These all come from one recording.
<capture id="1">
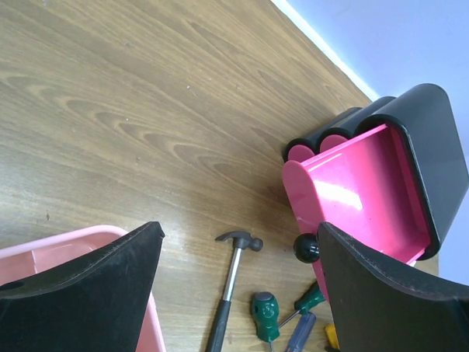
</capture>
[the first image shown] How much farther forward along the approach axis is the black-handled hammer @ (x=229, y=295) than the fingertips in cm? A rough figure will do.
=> 6 centimetres.
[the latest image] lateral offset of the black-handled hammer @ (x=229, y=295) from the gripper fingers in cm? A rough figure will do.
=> Left: 2 centimetres.
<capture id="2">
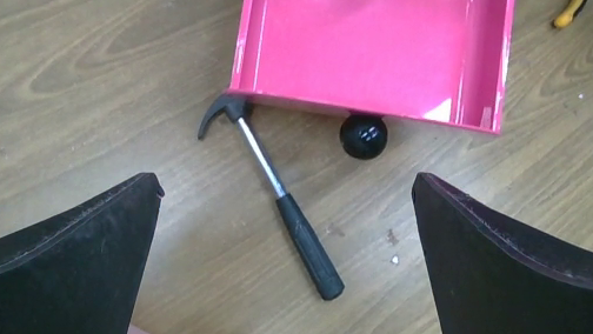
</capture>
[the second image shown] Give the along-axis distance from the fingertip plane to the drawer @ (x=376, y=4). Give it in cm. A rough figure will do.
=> 19 centimetres.
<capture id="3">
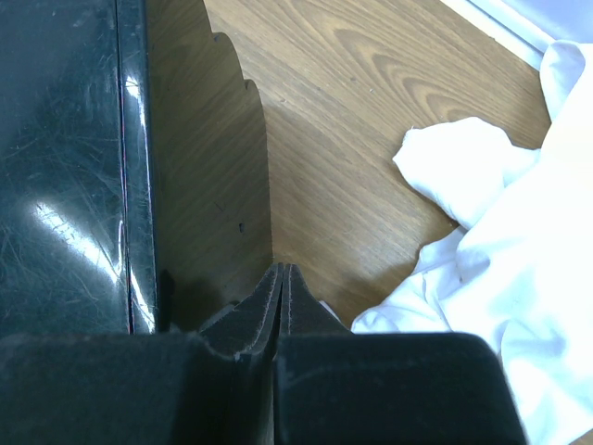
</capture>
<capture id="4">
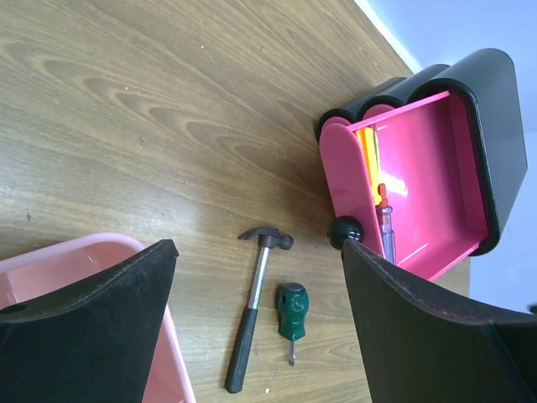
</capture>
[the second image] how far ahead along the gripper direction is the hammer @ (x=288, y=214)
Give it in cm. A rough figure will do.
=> 8 centimetres.
